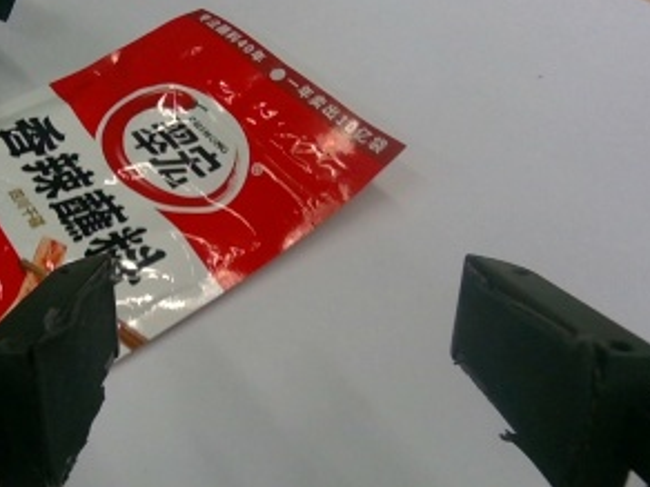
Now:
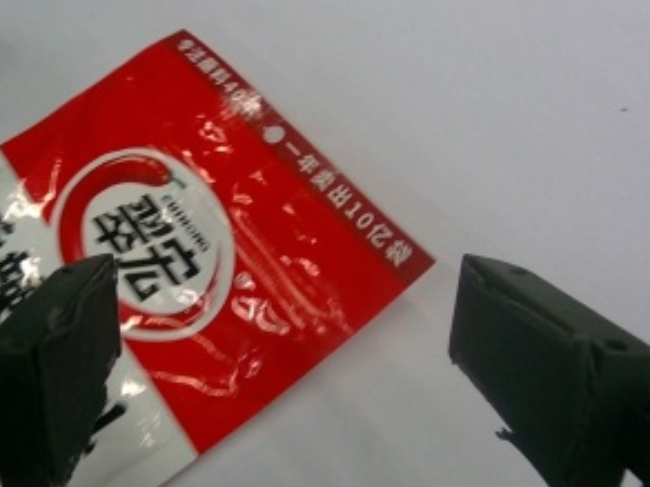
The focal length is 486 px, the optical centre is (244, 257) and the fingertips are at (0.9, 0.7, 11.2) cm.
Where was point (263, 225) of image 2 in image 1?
[271, 134]
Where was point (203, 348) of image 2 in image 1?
[223, 219]
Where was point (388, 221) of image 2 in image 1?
[369, 125]
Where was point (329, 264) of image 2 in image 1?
[323, 157]
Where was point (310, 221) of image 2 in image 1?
[308, 129]
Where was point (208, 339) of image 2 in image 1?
[227, 213]
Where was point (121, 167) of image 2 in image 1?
[154, 97]
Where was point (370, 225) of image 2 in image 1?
[355, 129]
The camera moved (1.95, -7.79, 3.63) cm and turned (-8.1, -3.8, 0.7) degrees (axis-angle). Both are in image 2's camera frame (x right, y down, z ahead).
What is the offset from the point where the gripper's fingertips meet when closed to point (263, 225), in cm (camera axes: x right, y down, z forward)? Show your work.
Same point in image 1: (271, 134)
Lens distortion: small
Without the rotation = (271, 134) rotated by (8.1, 3.8, -0.7) degrees = (304, 56)
Parallax in y = 56 − 225 = -169 px
Pixels from centre = 56 − 257 = -201 px
Depth = (focal length × move down − pixels from centre × move ahead) / parallax = (486 × (-7.79) − (-201) × 3.63) / (-169) = (-3785.94 − (-729.63)) / (-169) = -3056.31 / (-169) = 18.1 cm
Right of the camera = (x − centre x) × depth / focal length = (263 − 244) × 18.1 / 486 = 0.7 cm
Down from the camera = (y − centre y) × depth / focal length = (225 − 257) × 18.1 / 486 = -1.2 cm
Offset = (right, down, depth) − fingertips = (0.7, -1.2, 18.1) − (0.9, 0.7, 11.2) = (-0.2, -1.9, 6.9) cm
Would the fingertips close on that exact spot? no
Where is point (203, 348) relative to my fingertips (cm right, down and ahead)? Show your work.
Same point in image 1: (223, 219)
Lens distortion: small
Without the rotation = (223, 219) rotated by (8.1, 3.8, -0.7) degrees = (254, 149)
Parallax in y = 149 − 348 = -199 px
Pixels from centre = 149 − 257 = -108 px
Depth = (focal length × move down − pixels from centre × move ahead) / parallax = (486 × (-7.79) − (-108) × 3.63) / (-199) = (-3785.94 − (-392.04)) / (-199) = -3393.9 / (-199) = 17.1 cm
Right of the camera = (x − centre x) × depth / focal length = (203 − 244) × 17.1 / 486 = -1.4 cm
Down from the camera = (y − centre y) × depth / focal length = (348 − 257) × 17.1 / 486 = 3.2 cm
Offset = (right, down, depth) − fingertips = (-1.4, 3.2, 17.1) − (0.9, 0.7, 11.2) = (-2.3, 2.5, 5.9) cm
Would the fingertips close on that exact spot? no
